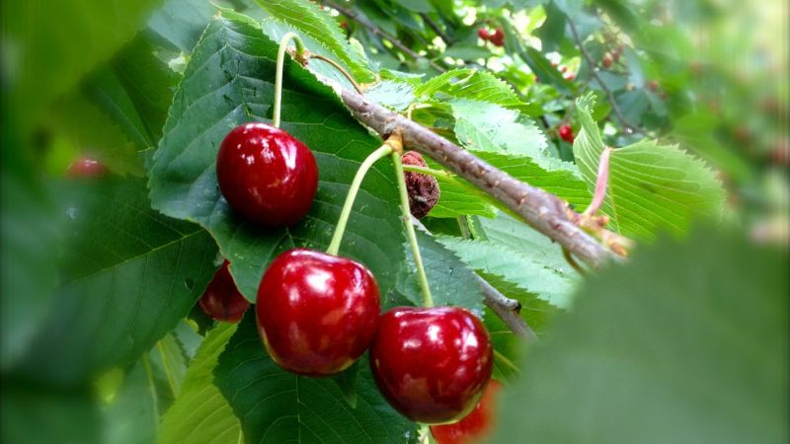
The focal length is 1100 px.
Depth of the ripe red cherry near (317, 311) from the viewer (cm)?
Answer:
18.8 cm
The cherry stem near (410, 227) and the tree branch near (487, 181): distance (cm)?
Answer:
2.3 cm
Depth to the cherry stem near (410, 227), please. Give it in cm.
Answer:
21.9 cm
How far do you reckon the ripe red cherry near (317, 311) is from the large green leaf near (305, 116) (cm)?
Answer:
6.4 cm
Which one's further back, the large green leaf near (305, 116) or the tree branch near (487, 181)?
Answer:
the large green leaf
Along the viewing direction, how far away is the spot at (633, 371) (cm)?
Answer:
11.9 cm
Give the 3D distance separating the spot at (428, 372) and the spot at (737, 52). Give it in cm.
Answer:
9.8 cm
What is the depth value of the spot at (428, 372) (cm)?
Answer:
19.1 cm
